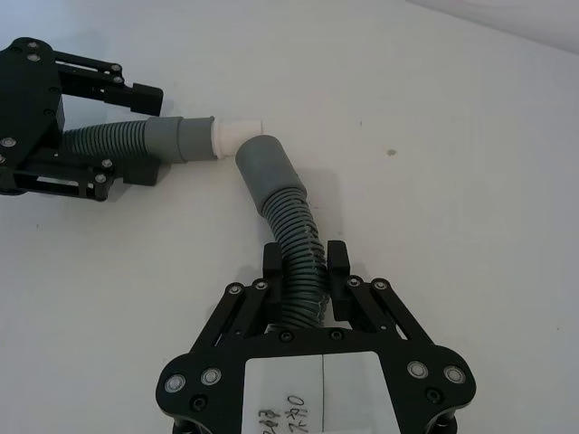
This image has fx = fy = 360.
How far away from the viewer does the spot at (303, 393) sit, in centimetres? Round it. Number only. Answer: 9
How far away from the viewer does the spot at (242, 131) sit, in centimetres? Round it. Number only. Answer: 18
How far away from the viewer does the spot at (193, 89) sit, in centimetres? Round it. Number only. Answer: 22
How far away from the viewer does the spot at (303, 251) sit, in centimetres? Round it. Number only. Answer: 16
How far away from the viewer does the spot at (30, 361) sit, in centimetres? Round it. Number only. Answer: 15
How far away from the viewer does the spot at (218, 124) sit, in centimetres? Round it. Number only. Answer: 18
How much distance separates the camera from the spot at (338, 287), in centimetres? Round it. Number only. Answer: 15
